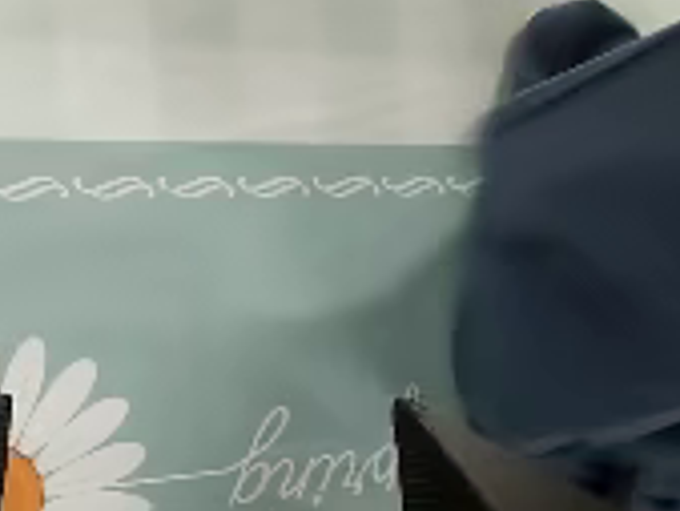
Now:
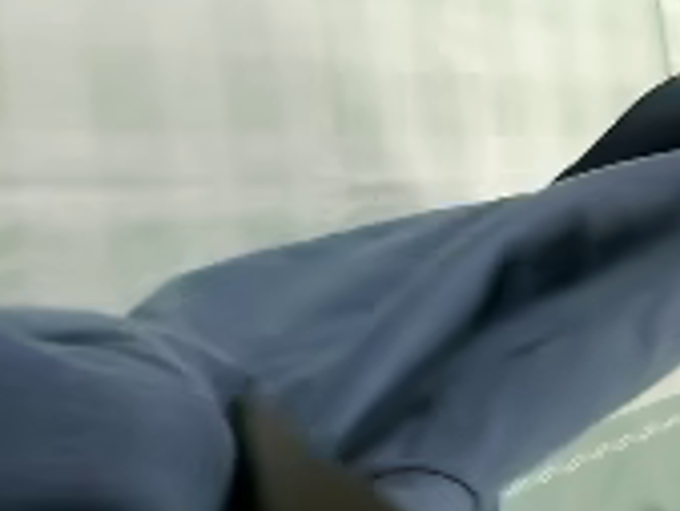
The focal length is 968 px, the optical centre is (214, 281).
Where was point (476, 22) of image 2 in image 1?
out of view
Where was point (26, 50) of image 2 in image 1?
out of view
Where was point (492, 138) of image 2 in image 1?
out of view
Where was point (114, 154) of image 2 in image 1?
out of view
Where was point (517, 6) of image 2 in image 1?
out of view
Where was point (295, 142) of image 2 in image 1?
out of view
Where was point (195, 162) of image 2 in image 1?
out of view
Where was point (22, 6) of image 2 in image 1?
out of view
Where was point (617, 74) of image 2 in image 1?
out of view
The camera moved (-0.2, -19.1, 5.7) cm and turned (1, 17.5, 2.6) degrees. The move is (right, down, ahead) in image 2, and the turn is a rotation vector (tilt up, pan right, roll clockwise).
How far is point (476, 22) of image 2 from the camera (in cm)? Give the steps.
Same point in image 1: out of view, so can't triangulate
Depth ≈ 60.4 cm
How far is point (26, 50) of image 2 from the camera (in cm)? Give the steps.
Same point in image 1: out of view, so can't triangulate
Depth ≈ 39.2 cm
